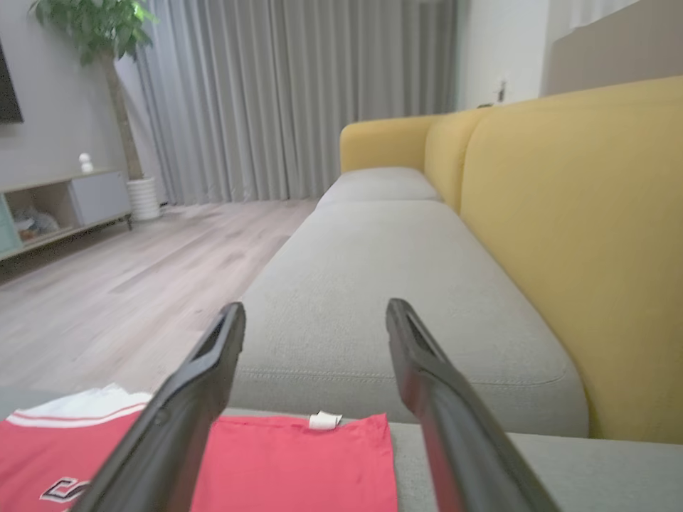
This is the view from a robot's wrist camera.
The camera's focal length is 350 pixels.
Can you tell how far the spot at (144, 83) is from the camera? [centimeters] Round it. 335 cm
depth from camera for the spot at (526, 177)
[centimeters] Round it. 76 cm
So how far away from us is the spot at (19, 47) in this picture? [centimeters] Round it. 213 cm
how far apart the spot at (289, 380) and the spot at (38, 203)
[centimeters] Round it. 268 cm
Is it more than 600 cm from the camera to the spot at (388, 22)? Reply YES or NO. NO
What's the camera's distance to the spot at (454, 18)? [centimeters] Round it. 302 cm
